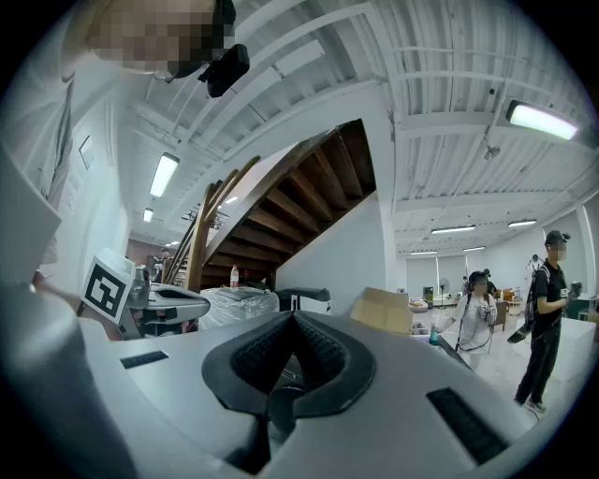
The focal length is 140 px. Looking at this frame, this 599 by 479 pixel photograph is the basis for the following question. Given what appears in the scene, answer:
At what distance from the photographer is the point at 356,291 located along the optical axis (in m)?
1.759

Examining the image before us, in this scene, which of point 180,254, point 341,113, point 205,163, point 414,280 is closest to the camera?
point 341,113

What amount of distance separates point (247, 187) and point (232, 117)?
0.791 meters

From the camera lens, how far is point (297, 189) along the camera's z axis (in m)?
1.331

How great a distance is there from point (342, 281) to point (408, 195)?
6.153 ft

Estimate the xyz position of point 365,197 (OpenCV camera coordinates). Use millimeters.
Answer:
(959, -586, 1887)

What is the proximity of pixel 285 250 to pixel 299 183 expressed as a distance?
106.4 centimetres

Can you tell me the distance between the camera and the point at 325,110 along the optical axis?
0.785m

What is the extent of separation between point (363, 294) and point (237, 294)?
153.9 centimetres

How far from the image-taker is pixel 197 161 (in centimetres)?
146.1

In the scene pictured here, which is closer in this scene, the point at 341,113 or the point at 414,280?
the point at 341,113

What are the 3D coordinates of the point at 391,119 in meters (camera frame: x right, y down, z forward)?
(0.711, -0.916, 0.771)

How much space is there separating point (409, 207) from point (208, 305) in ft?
9.625

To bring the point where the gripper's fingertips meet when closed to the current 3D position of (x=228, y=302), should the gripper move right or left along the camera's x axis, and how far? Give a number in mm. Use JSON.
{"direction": "left", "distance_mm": 516}

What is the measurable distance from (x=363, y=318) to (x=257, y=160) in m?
1.796

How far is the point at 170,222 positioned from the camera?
3.132 m

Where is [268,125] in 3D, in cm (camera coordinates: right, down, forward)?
(-24.6, -89.6, 93.4)

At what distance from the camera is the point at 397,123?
76.9cm

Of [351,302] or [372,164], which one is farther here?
[351,302]

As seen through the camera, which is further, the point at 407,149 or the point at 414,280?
the point at 414,280

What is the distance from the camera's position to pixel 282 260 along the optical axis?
2302 millimetres

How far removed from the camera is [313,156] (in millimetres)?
1094

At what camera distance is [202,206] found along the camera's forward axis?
154.9cm

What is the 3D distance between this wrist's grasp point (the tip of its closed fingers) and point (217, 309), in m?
1.174

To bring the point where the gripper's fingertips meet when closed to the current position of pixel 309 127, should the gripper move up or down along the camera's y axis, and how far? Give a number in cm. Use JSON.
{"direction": "up", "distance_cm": 91.6}

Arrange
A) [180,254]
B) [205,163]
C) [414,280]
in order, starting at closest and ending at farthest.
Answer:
1. [205,163]
2. [180,254]
3. [414,280]

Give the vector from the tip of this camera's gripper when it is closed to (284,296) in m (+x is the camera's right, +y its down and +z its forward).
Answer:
(-0.163, 0.646, 1.523)
